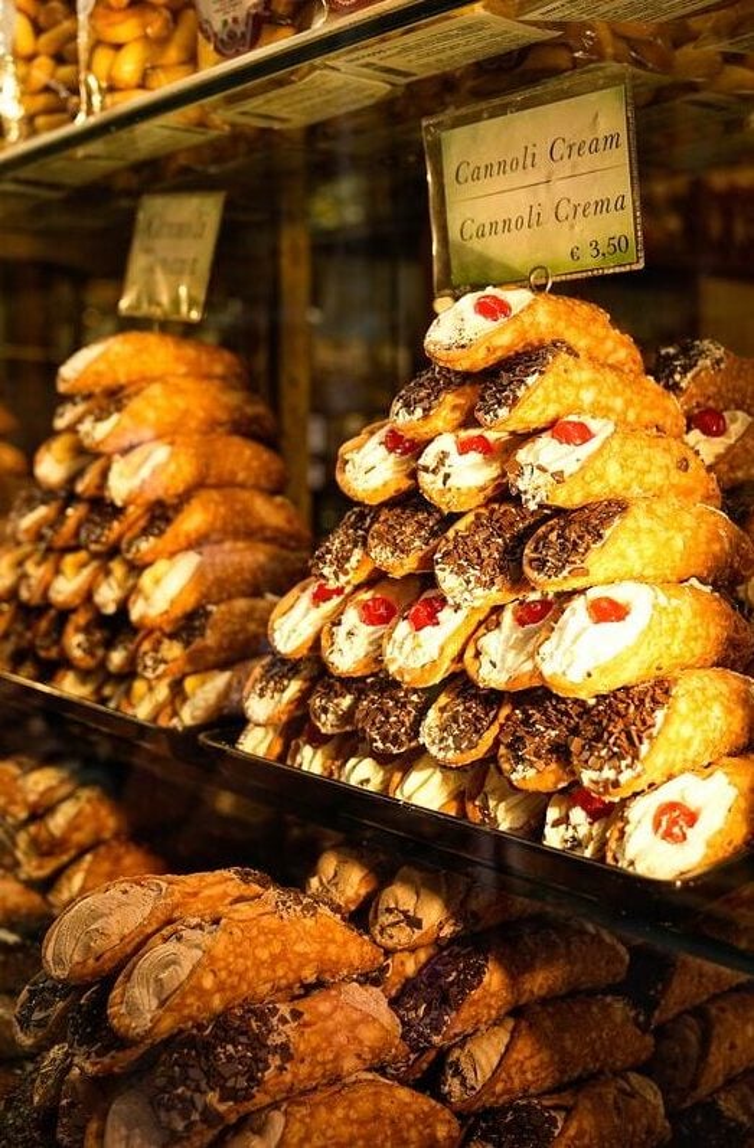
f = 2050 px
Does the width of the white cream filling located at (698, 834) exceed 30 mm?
Yes.
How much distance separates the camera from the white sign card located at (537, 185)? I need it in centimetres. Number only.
122.7
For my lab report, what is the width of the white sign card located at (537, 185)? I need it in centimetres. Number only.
14.3
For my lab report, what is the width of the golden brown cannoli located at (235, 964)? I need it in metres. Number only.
0.051
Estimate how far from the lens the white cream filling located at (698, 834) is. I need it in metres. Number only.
1.028
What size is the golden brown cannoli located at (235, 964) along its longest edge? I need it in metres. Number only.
0.140
